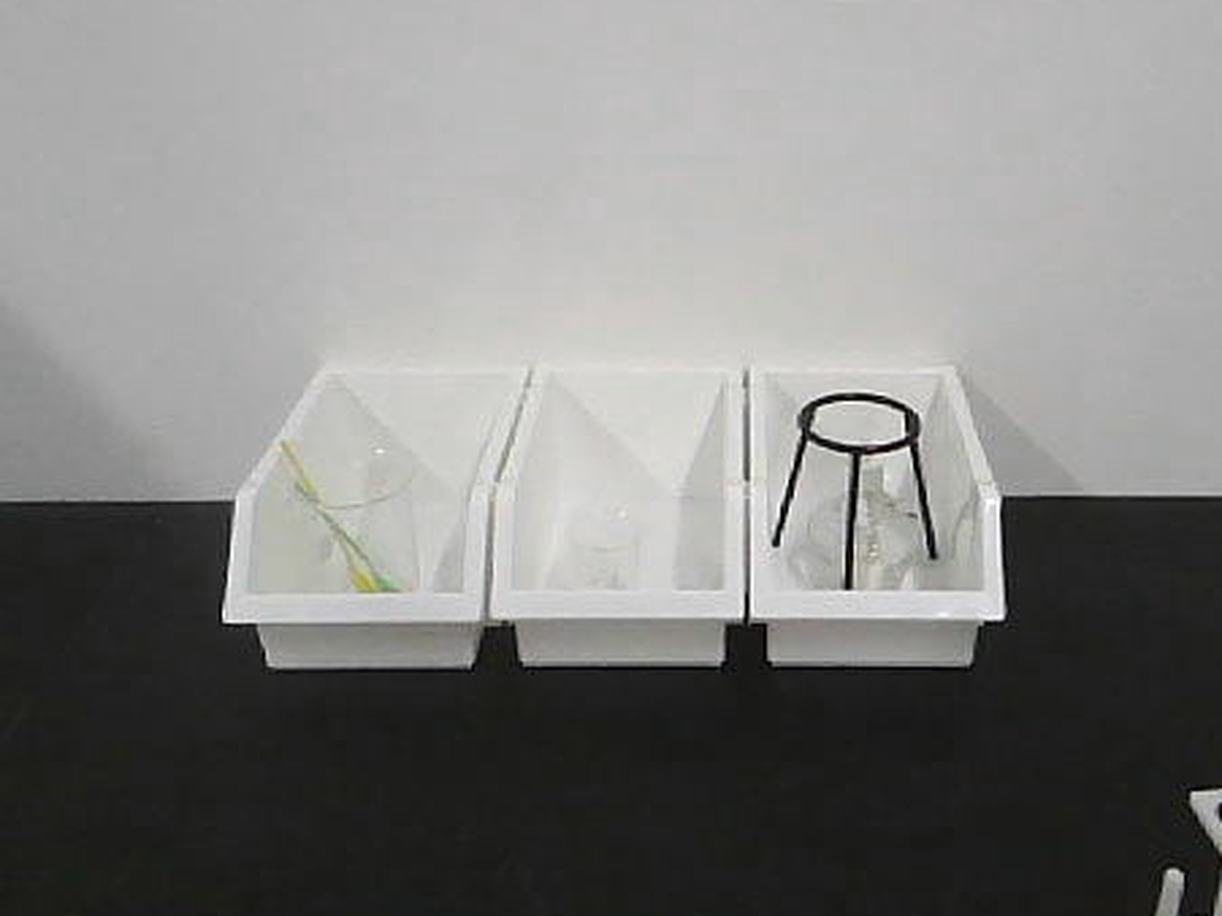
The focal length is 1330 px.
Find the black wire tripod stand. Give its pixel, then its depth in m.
(808, 407), 0.989 m
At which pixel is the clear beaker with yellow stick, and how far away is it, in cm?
(367, 518), 99.0 cm
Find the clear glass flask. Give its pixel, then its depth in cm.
(890, 554), 92.0 cm
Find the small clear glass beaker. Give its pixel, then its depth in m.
(605, 535), 0.970 m
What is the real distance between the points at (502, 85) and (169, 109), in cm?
23.3
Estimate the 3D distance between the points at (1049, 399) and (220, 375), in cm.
62.0
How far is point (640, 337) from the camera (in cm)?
98.2
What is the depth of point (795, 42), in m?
0.90
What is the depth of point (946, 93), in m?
0.91
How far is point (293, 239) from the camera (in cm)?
94.7
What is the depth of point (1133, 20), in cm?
89.3
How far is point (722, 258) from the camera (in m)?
0.96
